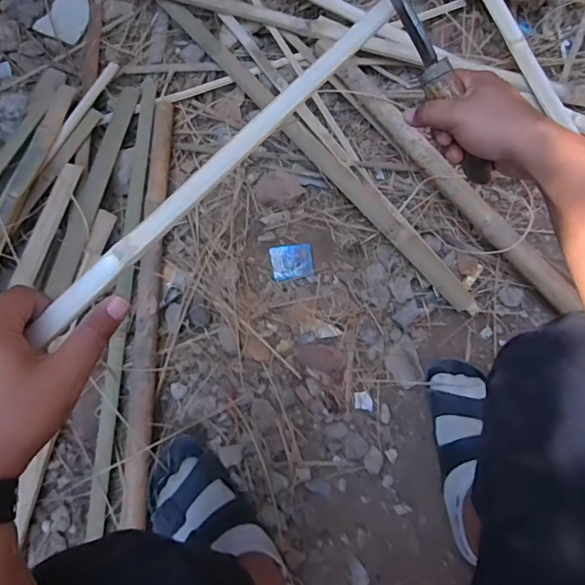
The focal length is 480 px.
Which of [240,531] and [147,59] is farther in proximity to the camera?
[147,59]

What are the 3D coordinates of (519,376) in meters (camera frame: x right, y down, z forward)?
(0.177, 0.061, 0.392)

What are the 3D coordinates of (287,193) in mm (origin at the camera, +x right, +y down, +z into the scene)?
(-10, -181, 834)

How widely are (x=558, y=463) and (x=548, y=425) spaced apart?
25 millimetres

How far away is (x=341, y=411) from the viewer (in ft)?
2.539

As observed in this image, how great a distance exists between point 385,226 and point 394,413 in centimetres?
29.1

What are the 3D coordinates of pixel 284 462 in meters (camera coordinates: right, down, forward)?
(-0.012, 0.239, 0.755)

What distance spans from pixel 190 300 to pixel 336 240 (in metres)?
0.267

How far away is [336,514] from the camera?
74.9cm

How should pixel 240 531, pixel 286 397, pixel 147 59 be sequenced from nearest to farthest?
1. pixel 240 531
2. pixel 286 397
3. pixel 147 59

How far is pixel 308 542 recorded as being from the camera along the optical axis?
74.1 cm

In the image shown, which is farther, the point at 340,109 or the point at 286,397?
the point at 340,109

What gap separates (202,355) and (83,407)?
187 millimetres

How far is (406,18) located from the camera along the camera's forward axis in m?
0.400

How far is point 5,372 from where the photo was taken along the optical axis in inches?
11.38

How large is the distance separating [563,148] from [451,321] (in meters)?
0.477

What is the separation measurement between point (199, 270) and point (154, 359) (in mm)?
154

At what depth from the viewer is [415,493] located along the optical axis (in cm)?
75.1

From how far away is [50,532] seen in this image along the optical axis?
0.746 meters

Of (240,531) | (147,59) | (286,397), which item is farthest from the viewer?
(147,59)

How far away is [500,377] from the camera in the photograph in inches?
16.32

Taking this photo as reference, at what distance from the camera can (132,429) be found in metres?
0.736
